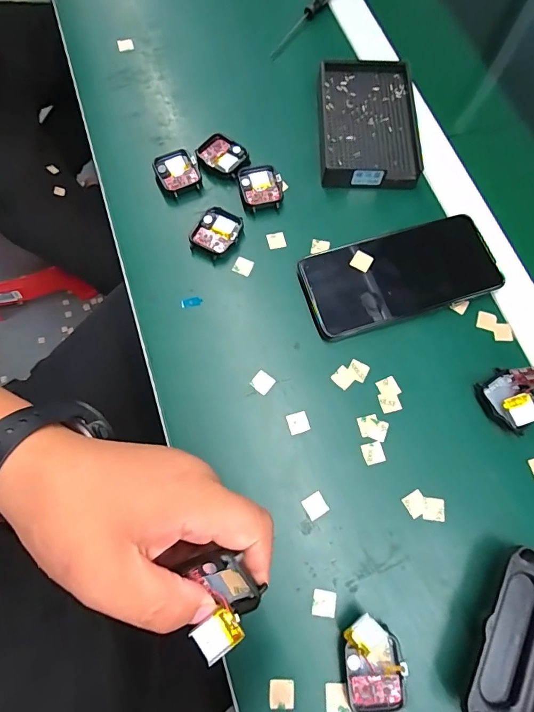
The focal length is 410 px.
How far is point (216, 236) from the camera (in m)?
0.360
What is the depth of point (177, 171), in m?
0.378
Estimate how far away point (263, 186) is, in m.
0.376
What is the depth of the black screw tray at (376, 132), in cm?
40.6
